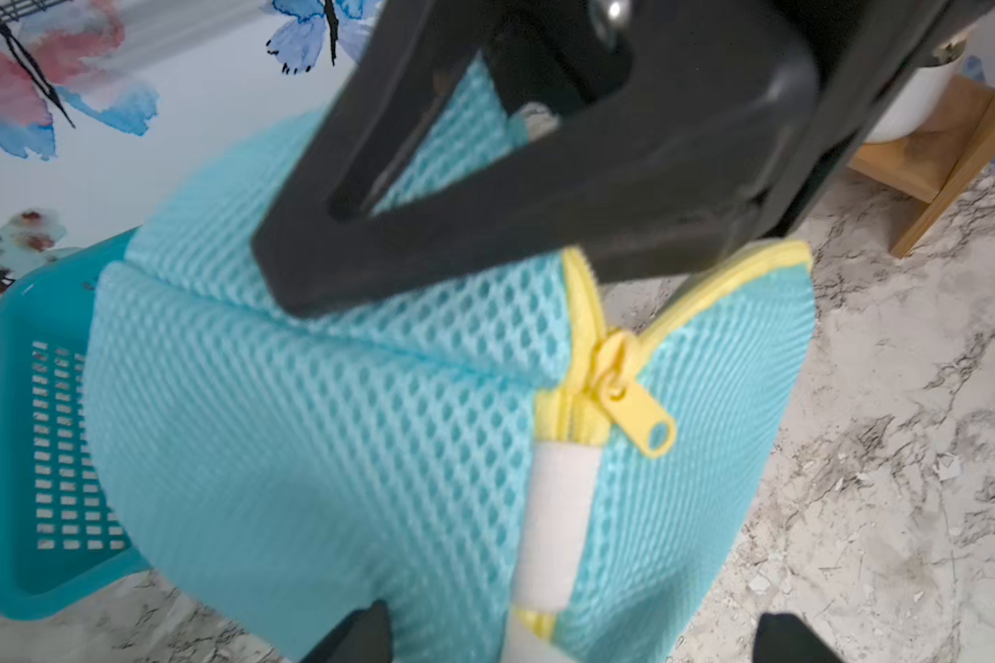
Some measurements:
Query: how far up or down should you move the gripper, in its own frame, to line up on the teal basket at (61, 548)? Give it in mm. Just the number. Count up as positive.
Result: -156
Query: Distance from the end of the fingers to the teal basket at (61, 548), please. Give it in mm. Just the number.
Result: 408
